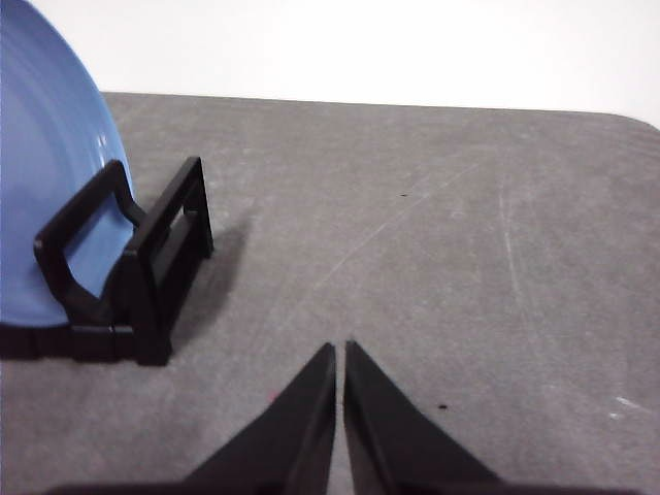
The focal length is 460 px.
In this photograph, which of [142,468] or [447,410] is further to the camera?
[447,410]

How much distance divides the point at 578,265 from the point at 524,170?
179 millimetres

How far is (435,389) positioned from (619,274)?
0.197 meters

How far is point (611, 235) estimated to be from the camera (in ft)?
1.334

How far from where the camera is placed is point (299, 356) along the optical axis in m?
0.278

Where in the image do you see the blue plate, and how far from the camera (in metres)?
(53, 196), 0.306 metres

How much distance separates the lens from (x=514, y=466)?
0.225 m

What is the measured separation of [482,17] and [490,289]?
1.501 ft

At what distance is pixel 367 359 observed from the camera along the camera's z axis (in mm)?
108

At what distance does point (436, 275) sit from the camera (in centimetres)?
34.9

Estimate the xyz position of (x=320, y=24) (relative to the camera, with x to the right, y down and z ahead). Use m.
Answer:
(-0.024, -0.302, 0.635)

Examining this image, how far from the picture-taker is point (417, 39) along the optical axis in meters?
0.646

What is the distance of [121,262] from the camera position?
0.229 metres

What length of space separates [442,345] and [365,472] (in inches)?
8.26

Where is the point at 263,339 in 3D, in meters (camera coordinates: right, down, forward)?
(-0.046, 0.058, 0.288)

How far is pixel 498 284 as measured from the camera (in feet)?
1.127

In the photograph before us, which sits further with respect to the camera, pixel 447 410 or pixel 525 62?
pixel 525 62

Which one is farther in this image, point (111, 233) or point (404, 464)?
point (111, 233)
